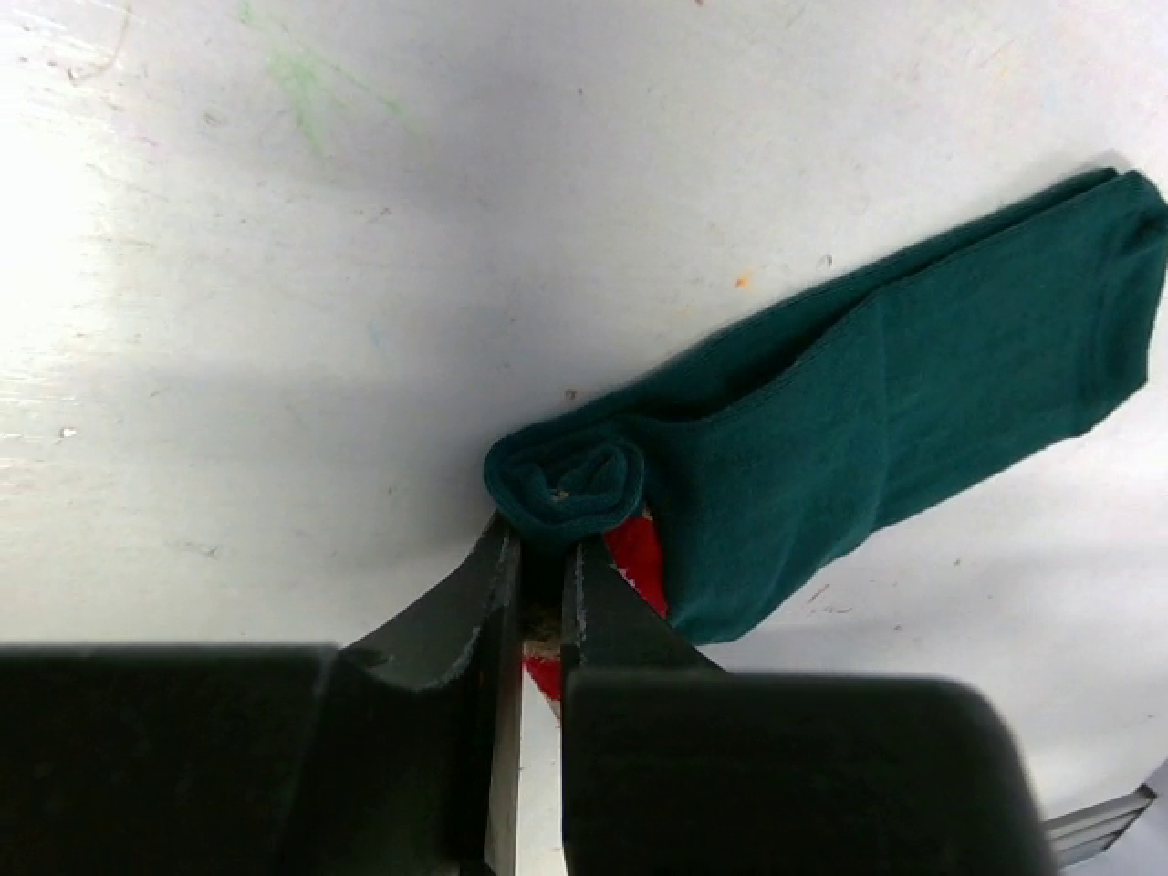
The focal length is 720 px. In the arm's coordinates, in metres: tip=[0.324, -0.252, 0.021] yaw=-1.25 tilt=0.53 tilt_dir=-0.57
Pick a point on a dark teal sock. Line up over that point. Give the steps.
Dark teal sock: pixel (882, 391)
Where the gripper would land: (530, 493)
Offset right in the image ≈ 0.089 m
Offset up in the image ≈ 0.012 m
Image right, in the arm's axes = (cos(yaw), sin(yaw)) = (cos(-1.25), sin(-1.25)) = (0.315, -0.949)
Image up, in the arm's axes = (-sin(yaw), cos(yaw)) = (0.949, 0.315)
Move = offset right × image right + offset up × image up = 0.089 × (0.315, -0.949) + 0.012 × (0.949, 0.315) = (0.039, -0.081) m
Target = tip + move = (0.324, -0.252) + (0.039, -0.081) = (0.363, -0.333) m
Length of the move = √(0.039² + (-0.081)²) = 0.090 m
Lined up already (within 0.02 m)? 0.090 ≥ 0.02, so no
